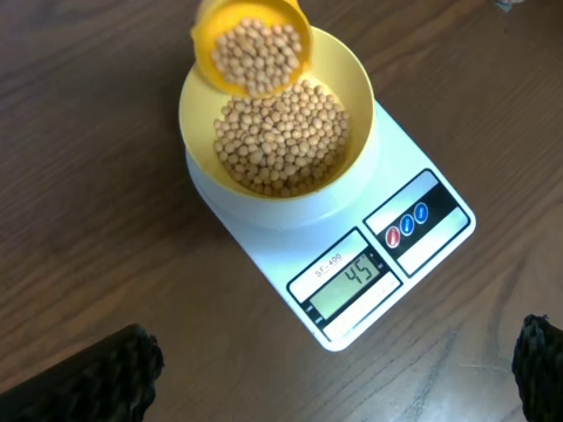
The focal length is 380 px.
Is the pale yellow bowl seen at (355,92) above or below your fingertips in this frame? above
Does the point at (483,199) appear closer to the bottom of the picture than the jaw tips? no
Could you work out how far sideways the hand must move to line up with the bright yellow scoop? 5 centimeters to the left
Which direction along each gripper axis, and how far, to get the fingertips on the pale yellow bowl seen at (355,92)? 1 centimeter to the right, 3 centimeters up, 19 centimeters forward
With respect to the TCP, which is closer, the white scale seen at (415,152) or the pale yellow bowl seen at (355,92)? the pale yellow bowl
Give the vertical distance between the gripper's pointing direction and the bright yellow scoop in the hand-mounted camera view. 6 centimeters up
